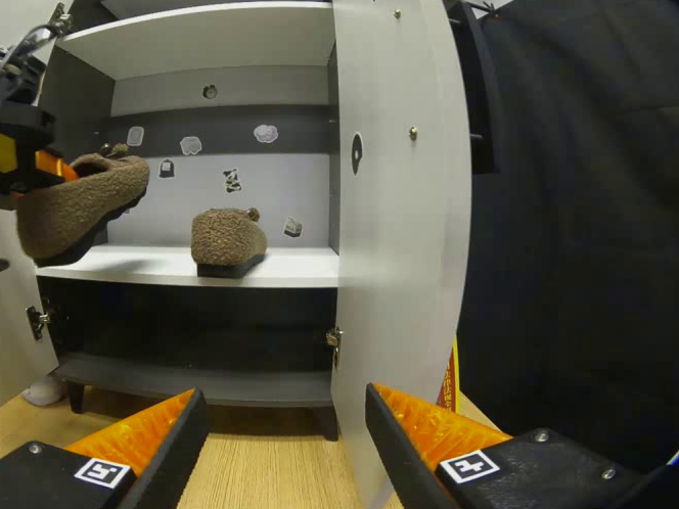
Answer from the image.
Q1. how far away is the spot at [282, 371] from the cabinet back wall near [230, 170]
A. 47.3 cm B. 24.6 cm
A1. A

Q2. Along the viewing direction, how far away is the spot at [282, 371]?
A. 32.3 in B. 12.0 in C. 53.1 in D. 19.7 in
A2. D

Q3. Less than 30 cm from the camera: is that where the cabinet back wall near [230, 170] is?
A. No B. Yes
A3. A

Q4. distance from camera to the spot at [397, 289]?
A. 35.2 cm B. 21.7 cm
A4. B

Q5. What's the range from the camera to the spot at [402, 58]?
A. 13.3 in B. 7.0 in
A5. B

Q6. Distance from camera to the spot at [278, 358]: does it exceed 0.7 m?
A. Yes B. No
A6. B

